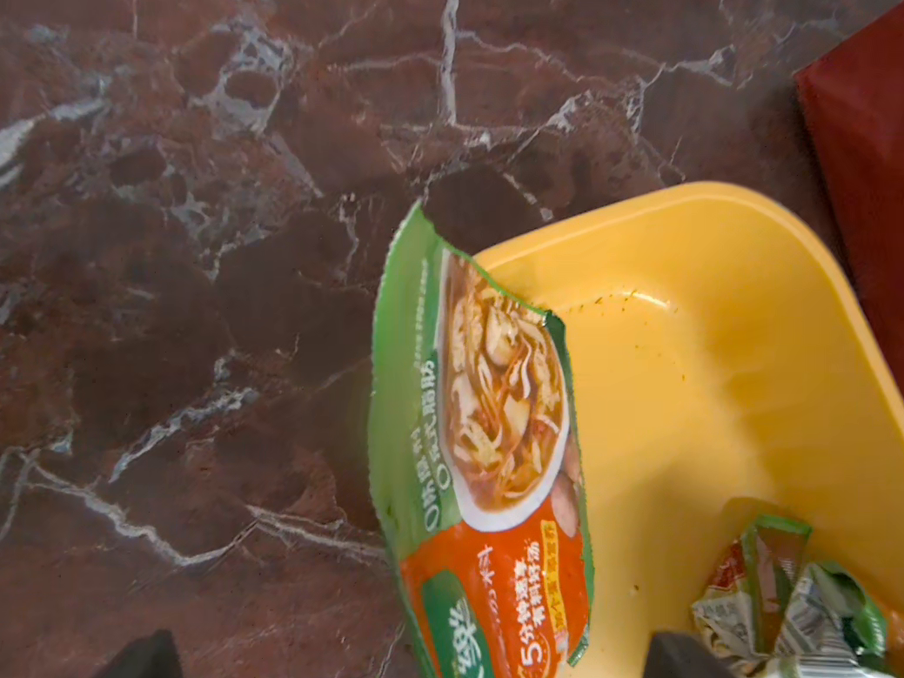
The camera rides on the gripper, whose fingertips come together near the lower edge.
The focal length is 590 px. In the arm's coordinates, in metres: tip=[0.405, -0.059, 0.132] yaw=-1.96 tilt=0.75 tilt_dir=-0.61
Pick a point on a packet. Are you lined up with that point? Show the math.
Packet: at (478, 487)
Where the gripper would land if lowered straight down: (344, 576)
Gap right in the picture ≈ 0.030 m
Gap up in the picture ≈ 0.027 m
Picture right, in the arm's axes = (cos(yaw), sin(yaw)) = (cos(-1.96), sin(-1.96)) = (-0.379, -0.925)
Picture up, in the arm's axes = (-sin(yaw), cos(yaw)) = (0.925, -0.379)
Move = gap right · picture right + gap up · picture up = 0.030 · (-0.379, -0.925) + 0.027 · (0.925, -0.379) = (0.014, -0.038) m
New position = tip + move = (0.405, -0.059) + (0.014, -0.038) = (0.419, -0.097) m
Distance to move = √(0.014² + (-0.038)²) = 0.040 m
Lined up (within 0.02 m)? 0.040 ≥ 0.02, so no
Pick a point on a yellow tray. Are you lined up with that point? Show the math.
Yellow tray: at (734, 386)
Where the gripper would land if lowered straight down: (344, 576)
Gap right in the picture ≈ 0.156 m
Gap up in the picture ≈ 0.065 m
Picture right, in the arm's axes = (cos(yaw), sin(yaw)) = (cos(-1.96), sin(-1.96)) = (-0.379, -0.925)
Picture up, in the arm's axes = (-sin(yaw), cos(yaw)) = (0.925, -0.379)
Move = gap right · picture right + gap up · picture up = 0.156 · (-0.379, -0.925) + 0.065 · (0.925, -0.379) = (0.001, -0.169) m
New position = tip + move = (0.405, -0.059) + (0.001, -0.169) = (0.406, -0.228) m
Distance to move = √(0.001² + (-0.169)²) = 0.169 m
Lined up (within 0.02 m)? 0.169 ≥ 0.02, so no
